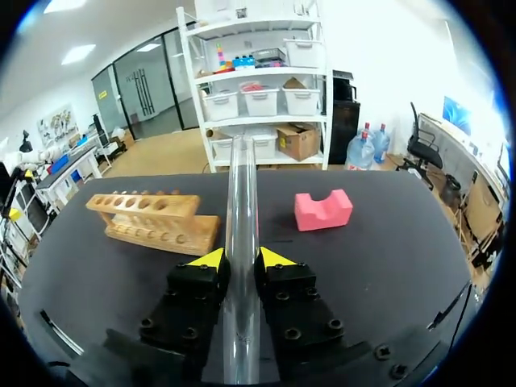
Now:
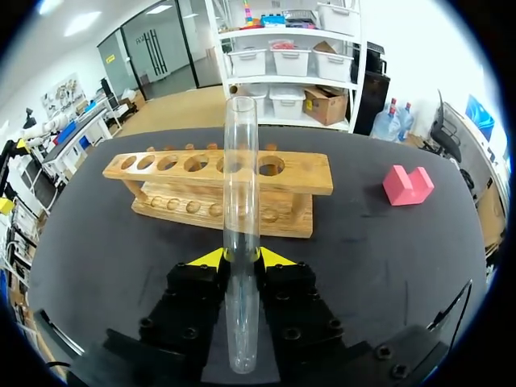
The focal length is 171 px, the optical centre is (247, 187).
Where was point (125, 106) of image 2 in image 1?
[115, 144]
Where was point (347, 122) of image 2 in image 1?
[322, 155]
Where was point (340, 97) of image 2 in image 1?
[311, 131]
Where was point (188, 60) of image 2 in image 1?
[173, 102]
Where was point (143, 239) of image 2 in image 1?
[111, 253]
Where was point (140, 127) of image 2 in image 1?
[128, 167]
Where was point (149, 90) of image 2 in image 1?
[138, 130]
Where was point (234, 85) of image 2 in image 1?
[210, 129]
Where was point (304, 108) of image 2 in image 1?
[278, 146]
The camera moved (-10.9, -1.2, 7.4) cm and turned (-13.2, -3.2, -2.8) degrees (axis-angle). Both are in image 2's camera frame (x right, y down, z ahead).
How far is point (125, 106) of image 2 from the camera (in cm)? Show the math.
In image 1: (115, 144)
Lens distortion: too large to triangulate
Estimated depth ≈ 249.9 cm
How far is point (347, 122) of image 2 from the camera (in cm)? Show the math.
In image 1: (322, 155)
Lens distortion: too large to triangulate
Estimated depth ≈ 134.4 cm
